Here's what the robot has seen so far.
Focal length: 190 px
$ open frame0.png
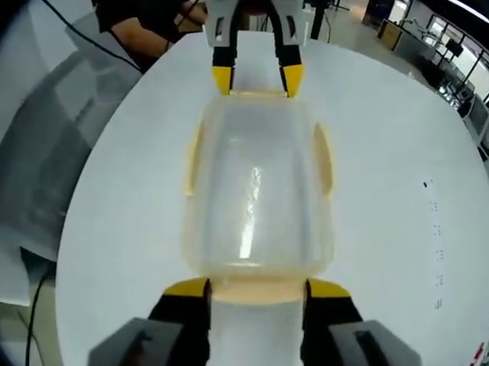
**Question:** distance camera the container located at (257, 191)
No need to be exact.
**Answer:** 21 cm

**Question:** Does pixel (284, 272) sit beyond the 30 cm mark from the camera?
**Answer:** no

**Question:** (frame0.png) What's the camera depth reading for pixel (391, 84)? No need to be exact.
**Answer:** 36 cm

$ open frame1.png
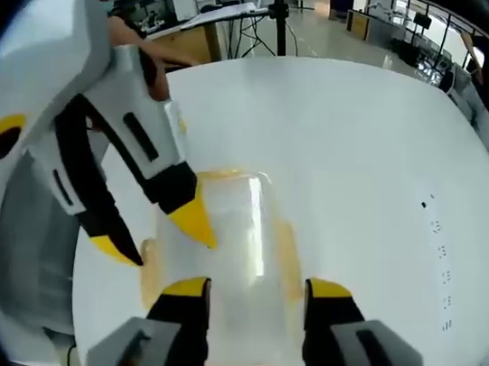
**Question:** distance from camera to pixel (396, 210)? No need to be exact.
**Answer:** 20 cm

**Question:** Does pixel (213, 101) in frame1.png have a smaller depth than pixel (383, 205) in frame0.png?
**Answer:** no

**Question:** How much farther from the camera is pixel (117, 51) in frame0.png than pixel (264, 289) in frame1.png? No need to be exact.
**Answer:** 10 cm

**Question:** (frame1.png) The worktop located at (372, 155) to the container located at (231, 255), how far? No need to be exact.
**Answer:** 26 cm

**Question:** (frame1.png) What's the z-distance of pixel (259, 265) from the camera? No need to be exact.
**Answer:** 19 cm

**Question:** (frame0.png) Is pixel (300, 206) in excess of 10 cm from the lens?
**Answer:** yes

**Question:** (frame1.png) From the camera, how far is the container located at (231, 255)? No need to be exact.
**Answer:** 20 cm

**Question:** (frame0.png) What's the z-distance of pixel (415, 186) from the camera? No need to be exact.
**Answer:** 22 cm

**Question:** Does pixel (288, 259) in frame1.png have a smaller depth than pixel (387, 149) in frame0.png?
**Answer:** yes

